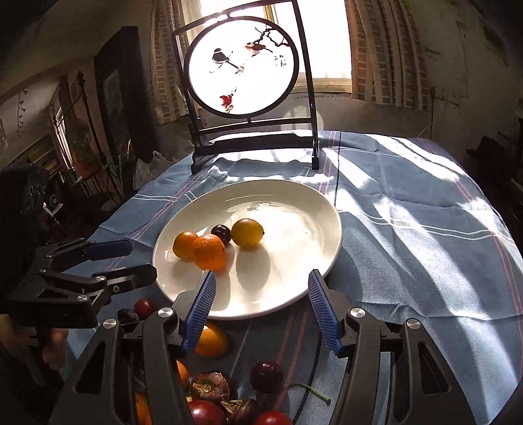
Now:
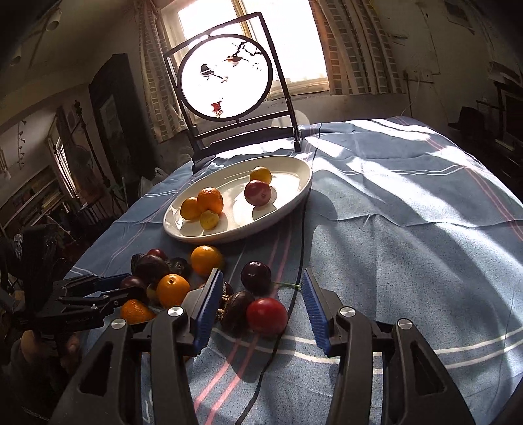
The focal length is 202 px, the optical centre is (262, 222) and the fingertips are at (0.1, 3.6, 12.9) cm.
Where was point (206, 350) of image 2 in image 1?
out of view
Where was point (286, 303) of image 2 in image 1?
[295, 404]
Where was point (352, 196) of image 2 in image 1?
[382, 268]
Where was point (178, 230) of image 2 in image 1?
[170, 274]
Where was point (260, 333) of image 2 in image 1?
out of view
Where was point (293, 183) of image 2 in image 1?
[315, 237]
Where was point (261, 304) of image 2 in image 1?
[269, 422]
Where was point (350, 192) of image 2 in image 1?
[379, 259]
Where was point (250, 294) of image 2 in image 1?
[258, 407]
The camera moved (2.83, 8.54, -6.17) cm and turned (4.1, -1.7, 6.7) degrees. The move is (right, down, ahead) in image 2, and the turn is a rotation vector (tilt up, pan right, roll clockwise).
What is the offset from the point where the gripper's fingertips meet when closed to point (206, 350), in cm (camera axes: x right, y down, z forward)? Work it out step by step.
Same point in image 1: out of view, so can't triangulate
Depth: about 13.2 cm
Right of the camera: about -4.5 cm
Down from the camera: about 10.1 cm
Offset = (right, down, depth) - fingertips = (-4.5, 10.1, 13.2) - (0.1, 3.6, 12.9) = (-4.6, 6.5, 0.3) cm
Would closing now pinch that exact spot? no
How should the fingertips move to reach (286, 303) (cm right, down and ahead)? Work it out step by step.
Same point in image 1: (295, 404)
Lens distortion: too large to triangulate
Depth: about 16.5 cm
Right of the camera: about 2.0 cm
Down from the camera: about 7.0 cm
Offset = (right, down, depth) - fingertips = (2.0, 7.0, 16.5) - (0.1, 3.6, 12.9) = (1.9, 3.4, 3.6) cm
Would closing now pinch that exact spot? no
